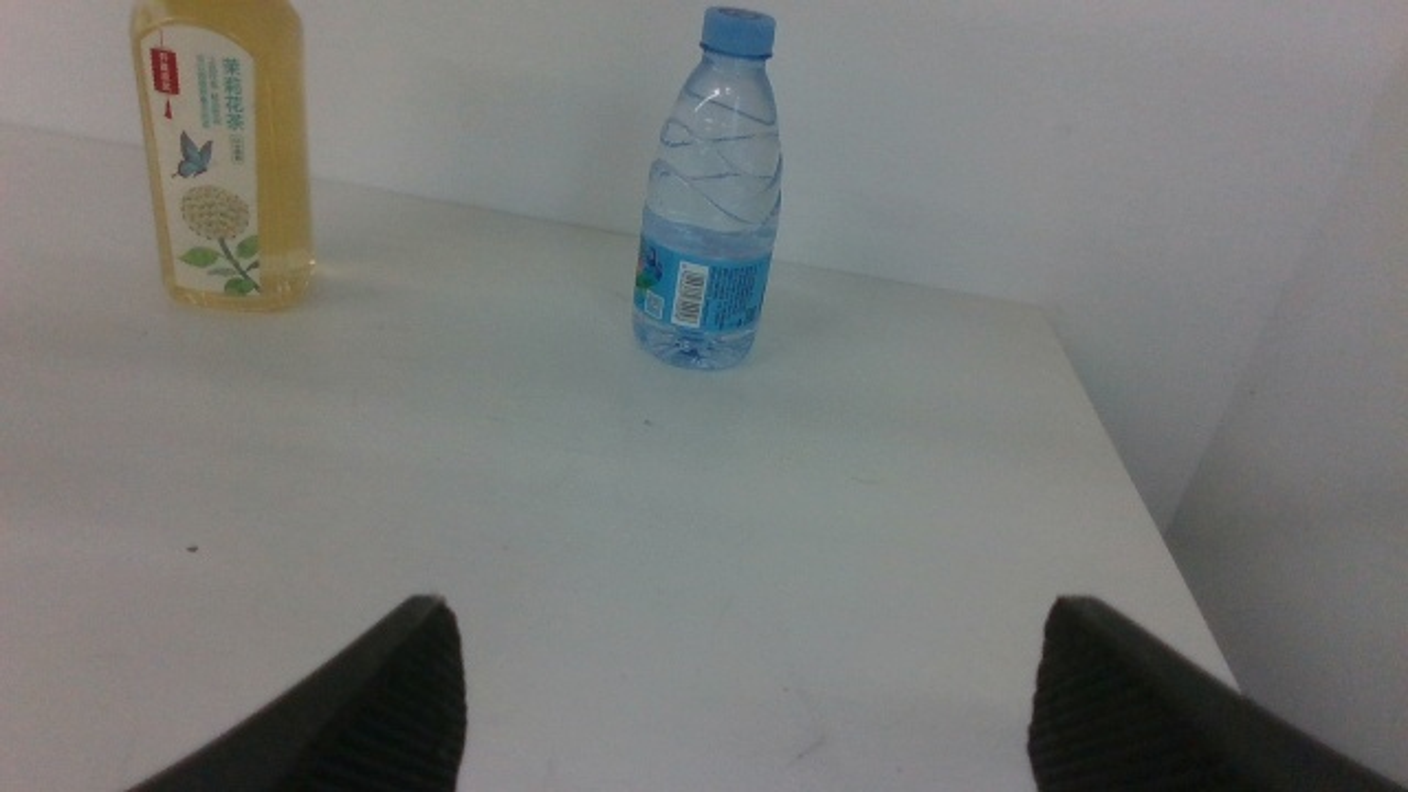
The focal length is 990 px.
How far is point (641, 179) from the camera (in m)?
0.62
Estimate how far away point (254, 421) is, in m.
0.40
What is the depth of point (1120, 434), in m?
0.70
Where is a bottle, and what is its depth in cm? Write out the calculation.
Position in the image: (716, 172)
Endpoints: (651, 177), (779, 199)
Apparent span = sqrt((779 - 651)**2 + (199 - 177)**2) = 130 px
Actual span ~ 6.0 cm
Depth = focal length * actual span / apparent span = 990 * 6.0 / 130 = 45.7 cm
